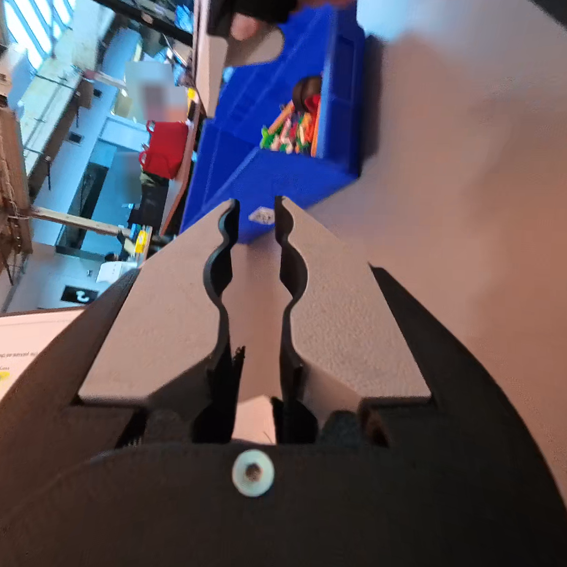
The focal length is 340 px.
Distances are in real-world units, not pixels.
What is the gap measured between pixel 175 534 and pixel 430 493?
3.5 centimetres

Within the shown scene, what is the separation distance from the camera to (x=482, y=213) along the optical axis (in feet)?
0.646

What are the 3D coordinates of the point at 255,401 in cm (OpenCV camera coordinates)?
(-3.4, 12.2, 38.8)

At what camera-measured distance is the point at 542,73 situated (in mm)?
179

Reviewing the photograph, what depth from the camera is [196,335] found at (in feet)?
0.248

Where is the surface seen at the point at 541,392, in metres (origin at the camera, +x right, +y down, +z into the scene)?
(0.109, 0.044, 0.164)

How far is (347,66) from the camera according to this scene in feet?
0.949

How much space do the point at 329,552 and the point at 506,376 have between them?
16.2 cm

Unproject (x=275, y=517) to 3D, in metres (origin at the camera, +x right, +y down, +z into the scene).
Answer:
(-0.002, 0.030, 0.050)

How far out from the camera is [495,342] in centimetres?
18.2

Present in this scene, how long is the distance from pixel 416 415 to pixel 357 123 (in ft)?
0.986

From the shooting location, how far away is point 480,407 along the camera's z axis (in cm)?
6.8

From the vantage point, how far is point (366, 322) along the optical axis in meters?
0.082

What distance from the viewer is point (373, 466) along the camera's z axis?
0.055m

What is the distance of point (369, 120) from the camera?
30.6 centimetres
